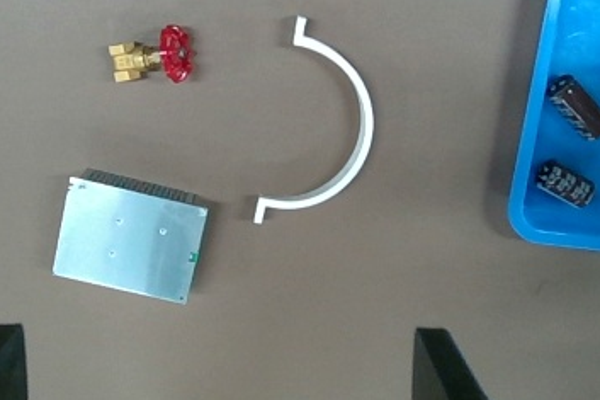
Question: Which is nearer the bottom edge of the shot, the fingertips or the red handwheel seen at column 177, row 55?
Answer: the fingertips

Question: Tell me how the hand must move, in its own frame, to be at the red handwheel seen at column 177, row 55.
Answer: 0.063 metres left / 0.077 metres up / 0.423 metres forward

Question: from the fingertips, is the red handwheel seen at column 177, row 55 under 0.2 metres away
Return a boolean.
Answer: false

